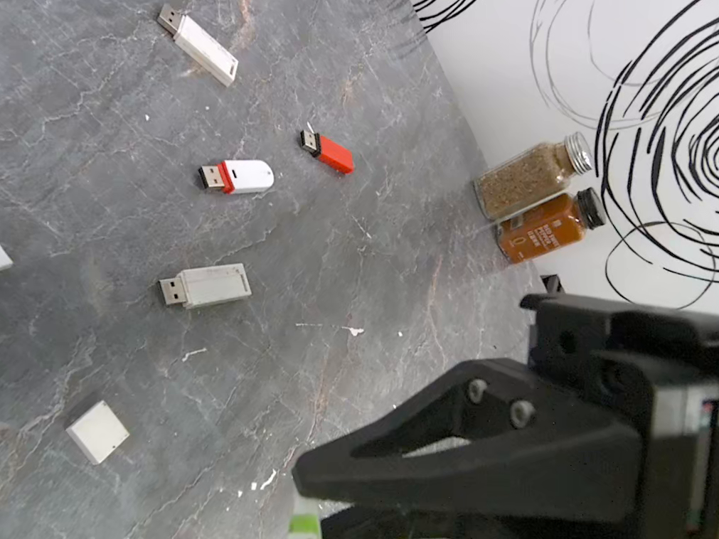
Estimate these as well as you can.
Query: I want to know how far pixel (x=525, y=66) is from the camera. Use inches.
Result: 26.3 in
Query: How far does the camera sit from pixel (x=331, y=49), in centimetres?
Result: 43.7 cm
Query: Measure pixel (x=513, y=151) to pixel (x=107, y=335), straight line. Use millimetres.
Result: 630 mm
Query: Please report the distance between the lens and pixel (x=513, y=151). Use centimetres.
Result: 71.2 cm
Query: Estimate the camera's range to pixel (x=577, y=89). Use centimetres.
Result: 65.5 cm
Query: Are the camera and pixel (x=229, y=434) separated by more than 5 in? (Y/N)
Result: Y
